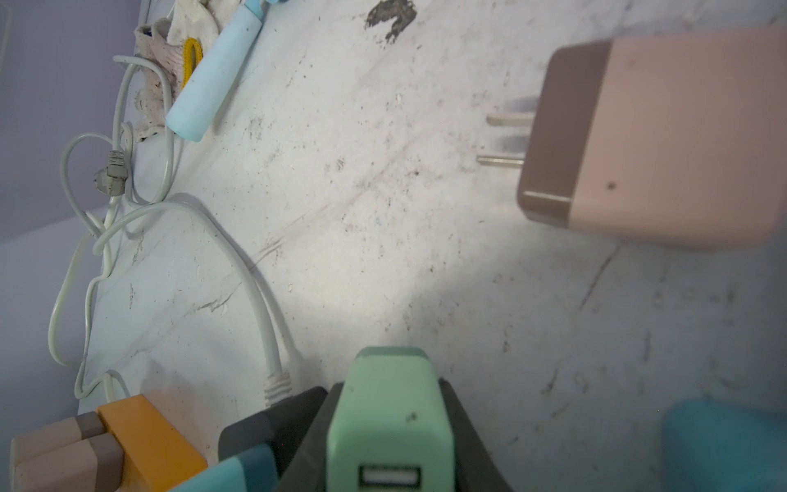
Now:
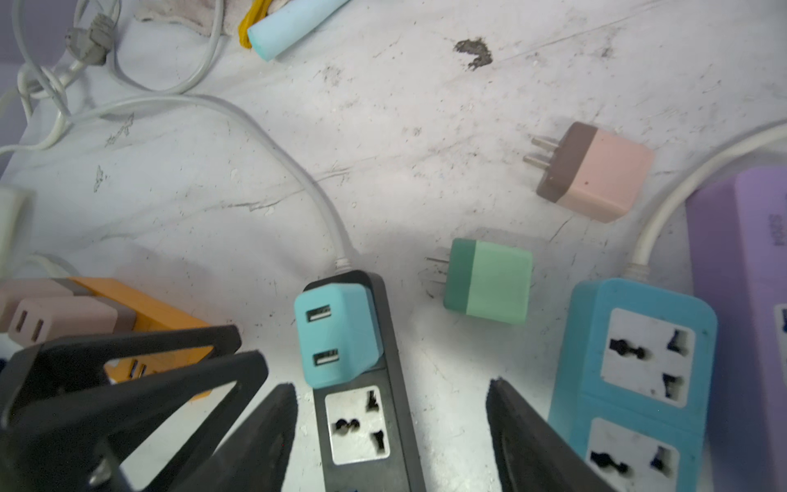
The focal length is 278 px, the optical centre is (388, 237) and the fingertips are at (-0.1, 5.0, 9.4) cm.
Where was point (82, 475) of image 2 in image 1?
out of view
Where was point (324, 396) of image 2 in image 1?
out of view
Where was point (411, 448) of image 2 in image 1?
out of view
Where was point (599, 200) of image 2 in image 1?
[658, 217]
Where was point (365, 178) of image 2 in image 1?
[296, 248]
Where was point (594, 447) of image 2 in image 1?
out of view
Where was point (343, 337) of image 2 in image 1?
out of view
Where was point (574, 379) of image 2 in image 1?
out of view
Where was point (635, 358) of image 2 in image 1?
out of view
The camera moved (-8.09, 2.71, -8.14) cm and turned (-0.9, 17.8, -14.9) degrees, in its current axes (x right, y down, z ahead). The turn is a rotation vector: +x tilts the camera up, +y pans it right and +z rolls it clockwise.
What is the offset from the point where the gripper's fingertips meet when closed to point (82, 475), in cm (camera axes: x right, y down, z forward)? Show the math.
In image 1: out of view, so can't triangulate
Estimated depth ≈ 8.6 cm
Right of the camera ≈ -9.5 cm
Down from the camera ≈ 6.9 cm
From the fingertips = (right, down, depth) - fingertips = (-9.5, 6.9, 8.6) - (-0.1, 5.0, 9.4) = (-9.4, 1.9, -0.8) cm
Between the fingers? no
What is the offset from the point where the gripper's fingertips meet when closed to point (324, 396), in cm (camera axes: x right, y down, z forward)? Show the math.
In image 1: out of view, so can't triangulate
Estimated depth ≈ 16.3 cm
Right of the camera ≈ -3.8 cm
Down from the camera ≈ 8.7 cm
From the fingertips = (right, down, depth) - fingertips = (-3.8, 8.7, 16.3) - (-0.1, 5.0, 9.4) = (-3.7, 3.7, 6.9) cm
Between the fingers? no
